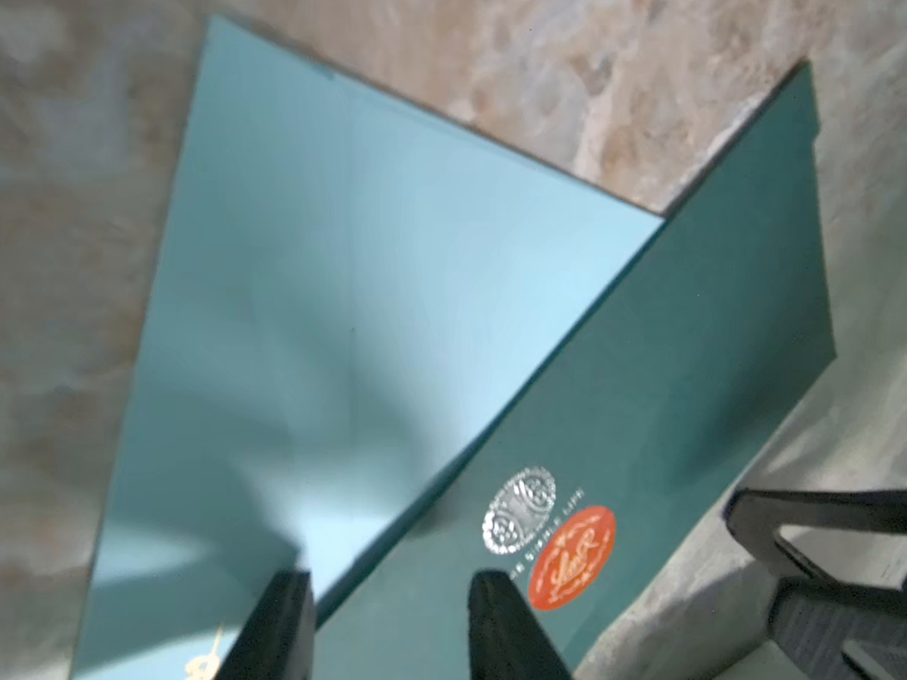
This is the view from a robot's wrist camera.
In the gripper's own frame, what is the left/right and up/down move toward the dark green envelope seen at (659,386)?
right: 2.8 in / up: 0.3 in

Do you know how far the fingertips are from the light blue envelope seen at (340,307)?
2.0 in

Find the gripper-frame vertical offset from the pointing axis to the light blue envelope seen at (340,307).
up: 2.0 in

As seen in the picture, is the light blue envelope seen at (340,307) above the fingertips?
yes

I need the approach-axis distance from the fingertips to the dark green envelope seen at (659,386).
1.9 in

